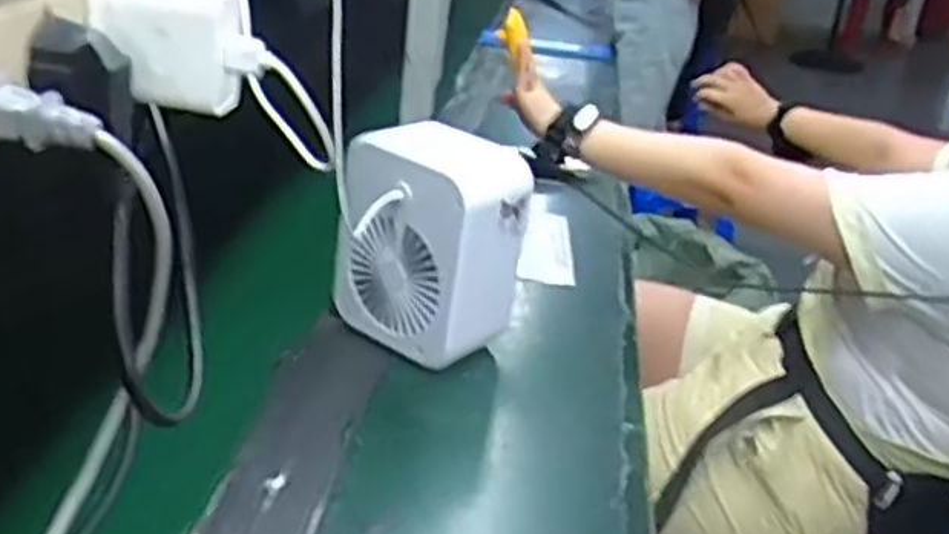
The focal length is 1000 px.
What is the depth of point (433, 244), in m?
0.944
